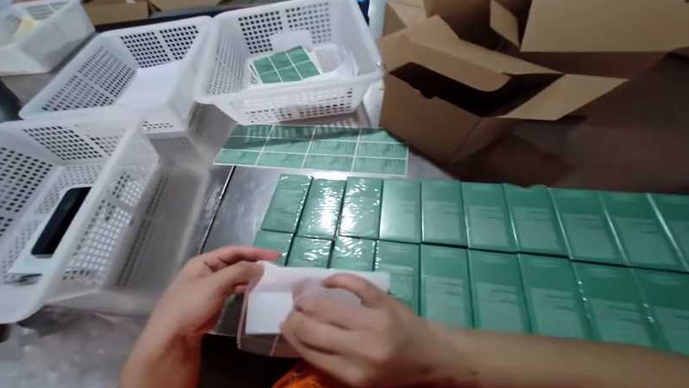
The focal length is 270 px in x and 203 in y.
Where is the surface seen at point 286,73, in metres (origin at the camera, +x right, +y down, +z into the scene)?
(-0.136, -0.363, 0.616)

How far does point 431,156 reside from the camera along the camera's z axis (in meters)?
0.457

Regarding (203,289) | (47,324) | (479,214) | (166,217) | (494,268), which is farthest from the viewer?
(47,324)

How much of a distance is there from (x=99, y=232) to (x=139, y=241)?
87mm

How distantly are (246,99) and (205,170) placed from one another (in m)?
0.240

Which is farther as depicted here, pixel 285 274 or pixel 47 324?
pixel 47 324

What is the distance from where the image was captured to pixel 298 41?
0.654m

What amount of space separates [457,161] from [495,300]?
0.824ft

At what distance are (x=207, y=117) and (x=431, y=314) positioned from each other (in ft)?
2.114

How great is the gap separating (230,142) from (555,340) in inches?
21.62

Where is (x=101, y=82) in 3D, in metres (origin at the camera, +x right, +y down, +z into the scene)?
(-0.584, -0.354, 0.577)

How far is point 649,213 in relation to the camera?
1.230 ft

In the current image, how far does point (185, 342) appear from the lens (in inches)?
7.99

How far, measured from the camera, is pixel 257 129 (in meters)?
0.516

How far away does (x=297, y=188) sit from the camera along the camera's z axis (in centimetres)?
39.5

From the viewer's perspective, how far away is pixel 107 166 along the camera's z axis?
1.093 feet

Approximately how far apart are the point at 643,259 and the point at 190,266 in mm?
470

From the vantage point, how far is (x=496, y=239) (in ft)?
1.136

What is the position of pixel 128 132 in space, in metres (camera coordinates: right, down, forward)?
(-0.331, -0.124, 0.372)

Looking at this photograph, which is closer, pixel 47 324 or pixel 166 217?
pixel 166 217

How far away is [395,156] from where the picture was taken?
18.51 inches

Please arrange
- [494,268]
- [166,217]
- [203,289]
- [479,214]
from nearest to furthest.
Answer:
[203,289] → [494,268] → [479,214] → [166,217]
